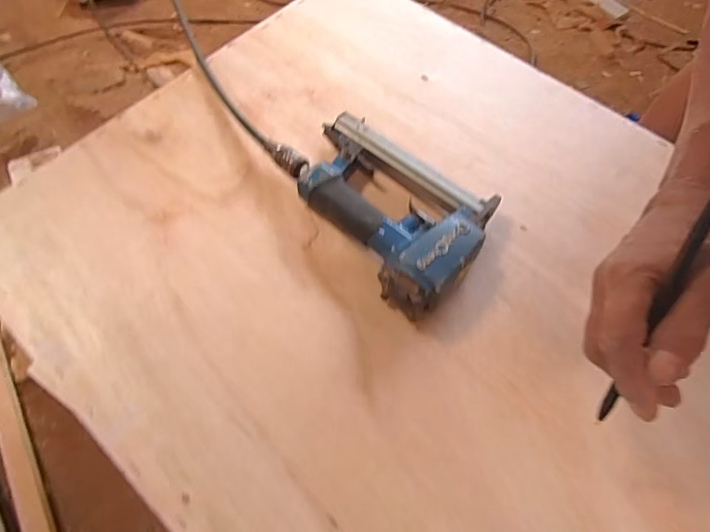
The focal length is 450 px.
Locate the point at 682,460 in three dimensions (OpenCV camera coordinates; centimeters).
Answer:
(24.7, 14.7, 34.0)

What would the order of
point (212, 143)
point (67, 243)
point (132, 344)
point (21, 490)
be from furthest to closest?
point (21, 490) → point (212, 143) → point (67, 243) → point (132, 344)

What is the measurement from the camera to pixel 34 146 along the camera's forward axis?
91.9 cm

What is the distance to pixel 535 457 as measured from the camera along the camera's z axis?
1.107 ft

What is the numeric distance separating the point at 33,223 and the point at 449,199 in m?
0.390

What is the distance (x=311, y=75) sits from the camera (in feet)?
1.703

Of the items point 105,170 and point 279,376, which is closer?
point 279,376

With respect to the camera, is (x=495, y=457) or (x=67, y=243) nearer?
(x=495, y=457)

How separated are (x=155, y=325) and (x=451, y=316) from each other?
0.829 feet

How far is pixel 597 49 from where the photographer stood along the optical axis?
108.4cm

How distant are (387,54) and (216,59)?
20.2cm

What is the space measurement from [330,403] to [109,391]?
0.576 feet

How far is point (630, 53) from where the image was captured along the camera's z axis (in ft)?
3.535

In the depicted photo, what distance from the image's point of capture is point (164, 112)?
0.489 meters

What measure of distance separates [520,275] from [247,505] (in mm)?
294

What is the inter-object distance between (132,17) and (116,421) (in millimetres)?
1145

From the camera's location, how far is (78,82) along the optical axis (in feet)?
3.295

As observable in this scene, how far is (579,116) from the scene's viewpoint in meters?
0.500

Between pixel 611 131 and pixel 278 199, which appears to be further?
pixel 611 131

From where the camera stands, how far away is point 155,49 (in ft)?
3.654

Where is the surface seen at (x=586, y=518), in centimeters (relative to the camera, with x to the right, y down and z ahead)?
(16.5, 18.0, 32.0)

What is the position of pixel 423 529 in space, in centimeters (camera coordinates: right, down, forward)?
(4.8, 18.5, 31.6)

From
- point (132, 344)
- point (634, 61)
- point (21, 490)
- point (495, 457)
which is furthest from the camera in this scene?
point (634, 61)
